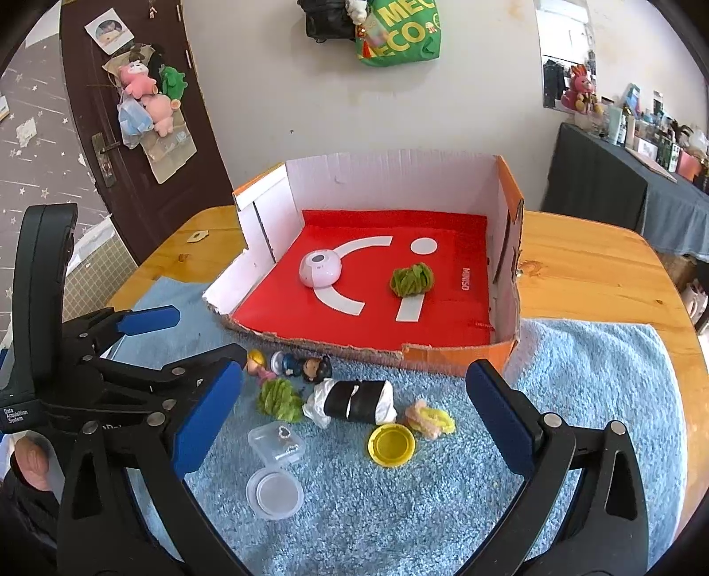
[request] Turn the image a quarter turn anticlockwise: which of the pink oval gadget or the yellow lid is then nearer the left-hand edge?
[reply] the pink oval gadget
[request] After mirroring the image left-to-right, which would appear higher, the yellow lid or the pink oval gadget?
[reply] the pink oval gadget
